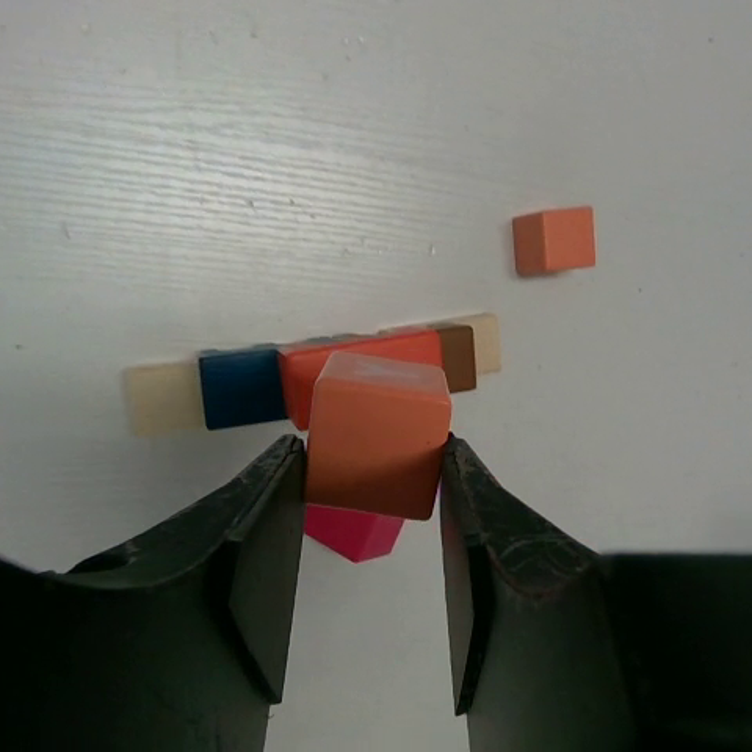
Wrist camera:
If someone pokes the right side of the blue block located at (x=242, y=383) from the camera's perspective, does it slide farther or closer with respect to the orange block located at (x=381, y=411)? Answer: Farther
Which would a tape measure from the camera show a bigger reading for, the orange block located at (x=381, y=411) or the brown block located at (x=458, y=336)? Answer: The brown block
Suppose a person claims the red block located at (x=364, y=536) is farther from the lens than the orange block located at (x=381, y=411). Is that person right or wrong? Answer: Right
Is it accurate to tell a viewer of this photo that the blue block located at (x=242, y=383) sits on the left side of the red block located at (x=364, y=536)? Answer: Yes
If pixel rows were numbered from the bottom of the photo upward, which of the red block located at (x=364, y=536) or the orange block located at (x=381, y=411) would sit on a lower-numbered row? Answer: The red block
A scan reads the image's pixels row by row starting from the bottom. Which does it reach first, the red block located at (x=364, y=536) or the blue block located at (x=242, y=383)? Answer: The red block
